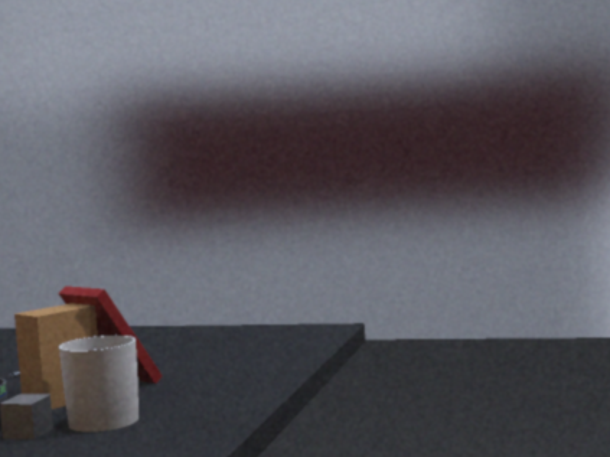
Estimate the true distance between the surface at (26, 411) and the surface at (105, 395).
2.8 in
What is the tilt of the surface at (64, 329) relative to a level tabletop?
90 deg
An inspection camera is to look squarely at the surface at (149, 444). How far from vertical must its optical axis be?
0 deg
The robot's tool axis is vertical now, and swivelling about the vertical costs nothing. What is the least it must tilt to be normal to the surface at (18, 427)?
90 deg
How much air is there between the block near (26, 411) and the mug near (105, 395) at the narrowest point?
0.5 in
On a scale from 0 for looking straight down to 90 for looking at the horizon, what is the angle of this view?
86 deg
